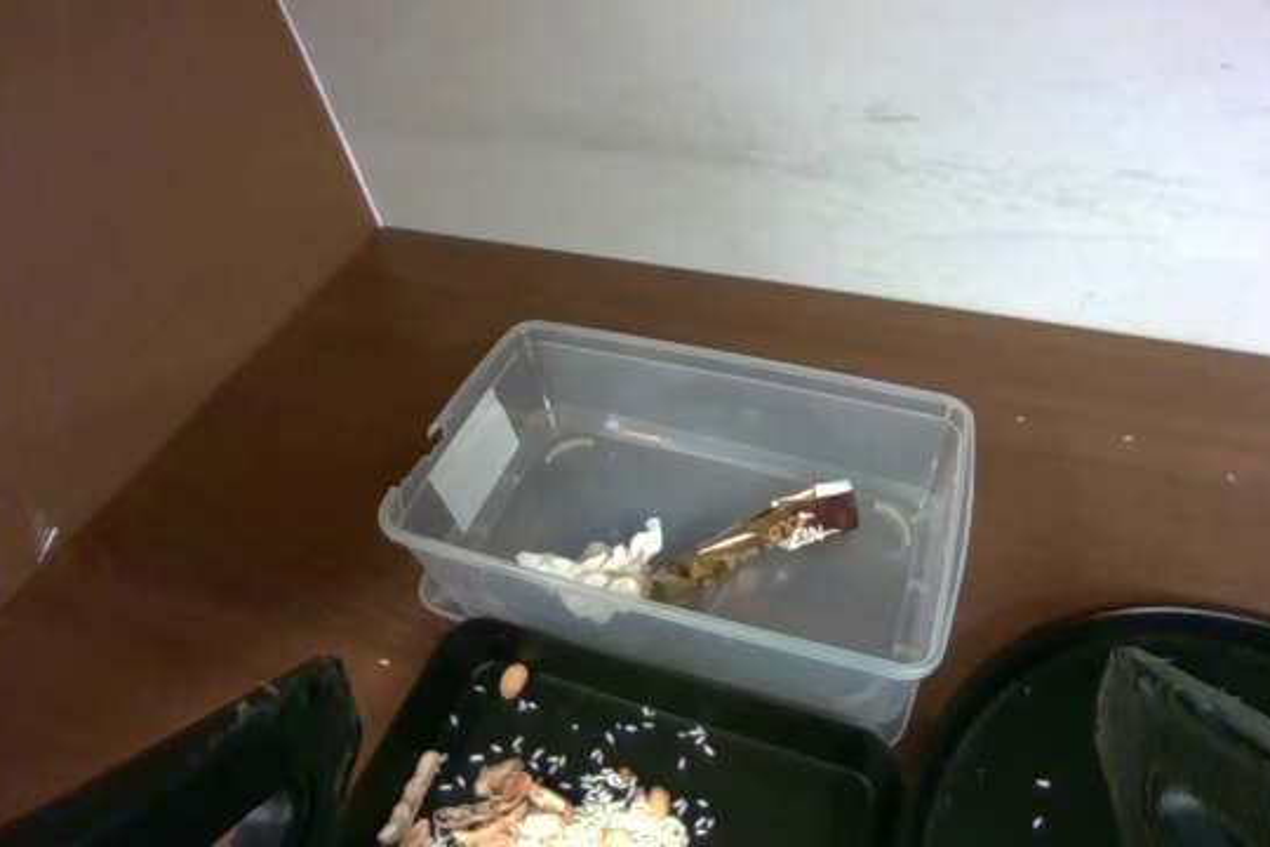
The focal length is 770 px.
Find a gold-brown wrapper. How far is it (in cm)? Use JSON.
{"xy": [807, 516], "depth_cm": 49.9}
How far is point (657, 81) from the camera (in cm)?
60.5
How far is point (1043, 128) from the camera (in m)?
0.548
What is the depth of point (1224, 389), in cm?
60.3
